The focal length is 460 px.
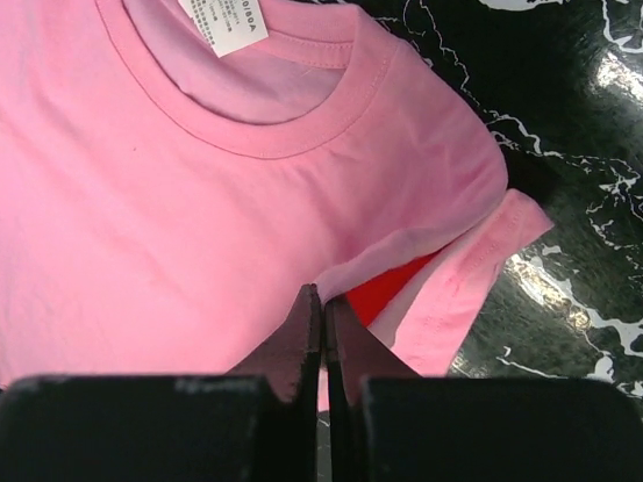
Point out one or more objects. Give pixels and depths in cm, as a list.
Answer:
- pink cloth (127, 188): 29.7 cm
- white label (221, 12): 21.0 cm

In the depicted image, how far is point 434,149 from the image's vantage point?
19.0 cm

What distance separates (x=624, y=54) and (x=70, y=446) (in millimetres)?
191

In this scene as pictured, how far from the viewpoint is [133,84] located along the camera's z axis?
0.25 metres

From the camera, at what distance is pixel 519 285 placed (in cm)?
21.2

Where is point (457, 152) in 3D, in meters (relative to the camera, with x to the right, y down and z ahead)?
(0.056, -0.036, 0.185)

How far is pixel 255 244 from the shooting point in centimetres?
27.1

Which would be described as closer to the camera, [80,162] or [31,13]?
[31,13]

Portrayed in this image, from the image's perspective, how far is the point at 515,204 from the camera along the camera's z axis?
6.77 inches

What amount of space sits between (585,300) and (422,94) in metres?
0.12

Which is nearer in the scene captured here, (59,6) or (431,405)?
(431,405)

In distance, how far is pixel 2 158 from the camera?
1.144 feet

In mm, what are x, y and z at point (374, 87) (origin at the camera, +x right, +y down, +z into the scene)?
(23, -65, 191)

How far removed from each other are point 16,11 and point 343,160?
8.76 inches

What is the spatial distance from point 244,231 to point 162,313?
123 mm

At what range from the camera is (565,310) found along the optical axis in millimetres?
207

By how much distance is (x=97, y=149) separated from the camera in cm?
29.2

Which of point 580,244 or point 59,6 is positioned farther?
point 59,6
